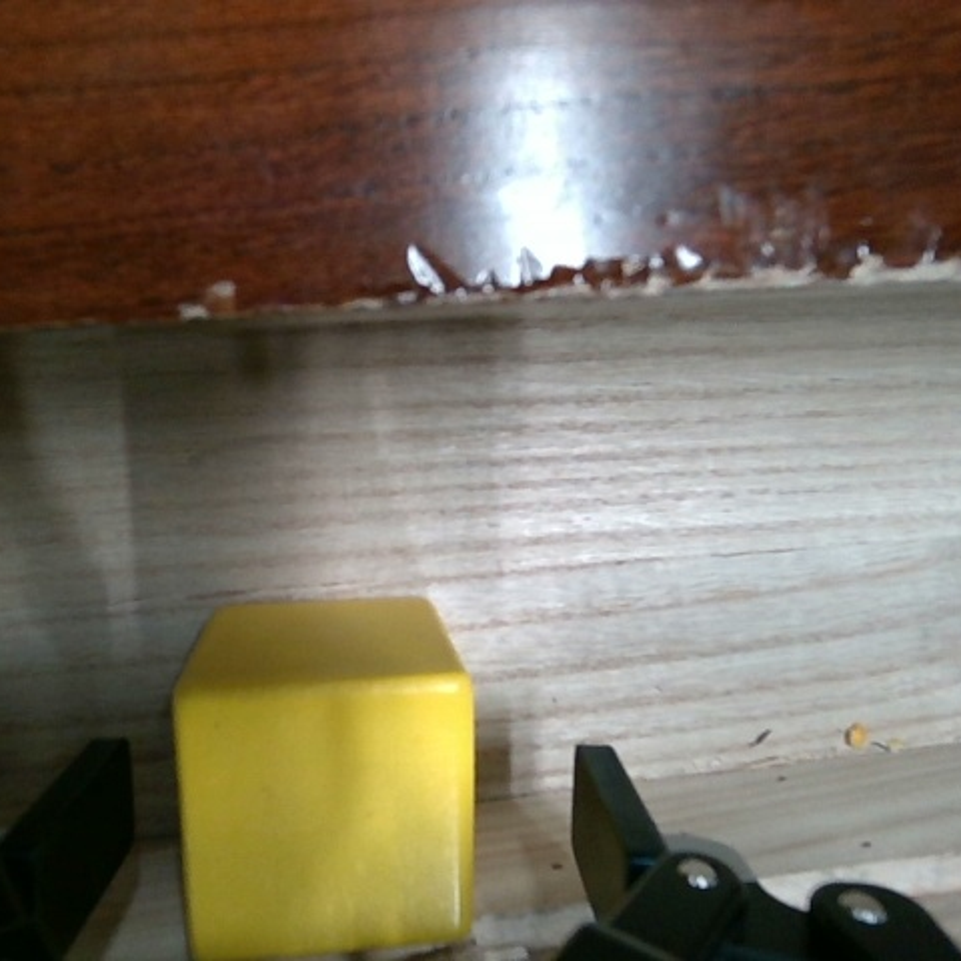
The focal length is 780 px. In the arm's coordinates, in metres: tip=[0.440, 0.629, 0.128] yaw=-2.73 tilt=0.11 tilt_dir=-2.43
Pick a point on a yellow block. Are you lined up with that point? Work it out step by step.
Yellow block: at (323, 711)
Spot straight below the gripper: (360, 765)
Error right in the picture ≈ -0.008 m
Error up in the picture ≈ 0.025 m
Picture right, in the arm's axes = (cos(yaw), sin(yaw)) = (cos(-2.73), sin(-2.73)) = (-0.916, -0.400)
Picture up, in the arm's axes = (-sin(yaw), cos(yaw)) = (0.400, -0.916)
Move = error right · picture right + error up · picture up = -0.008 · (-0.916, -0.400) + 0.025 · (0.400, -0.916) = (0.017, -0.020) m
New position = tip + move = (0.440, 0.629) + (0.017, -0.020) = (0.457, 0.609) m
Distance to move = √(0.017² + (-0.020)²) = 0.026 m
Lined up (within 0.02 m)? 0.026 ≥ 0.02, so no
